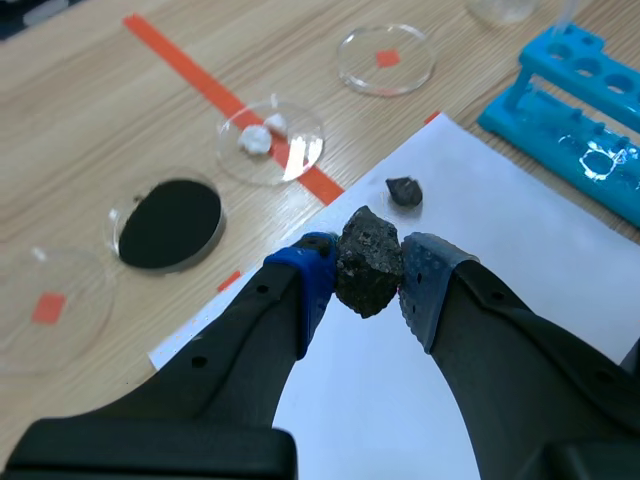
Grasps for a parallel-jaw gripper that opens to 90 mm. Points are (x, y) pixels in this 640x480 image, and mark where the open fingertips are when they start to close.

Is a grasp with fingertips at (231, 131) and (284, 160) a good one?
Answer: Yes

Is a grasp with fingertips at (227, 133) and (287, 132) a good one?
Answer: No

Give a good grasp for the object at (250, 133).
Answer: [[235, 135], [280, 154]]

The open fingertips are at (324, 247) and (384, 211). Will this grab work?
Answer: No

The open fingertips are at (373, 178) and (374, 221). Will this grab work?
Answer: No

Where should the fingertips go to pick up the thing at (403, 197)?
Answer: [[401, 175], [403, 222]]

